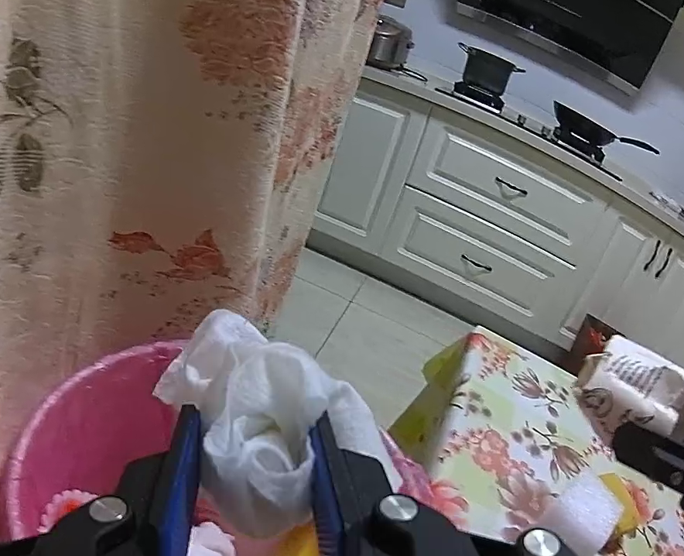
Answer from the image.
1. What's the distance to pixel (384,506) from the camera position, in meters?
About 0.075 m.
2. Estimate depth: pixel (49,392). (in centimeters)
About 23.2 cm.
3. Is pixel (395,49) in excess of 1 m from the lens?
Yes.
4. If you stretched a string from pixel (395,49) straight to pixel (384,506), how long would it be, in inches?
About 75.2 in.
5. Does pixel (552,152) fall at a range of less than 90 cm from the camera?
No.
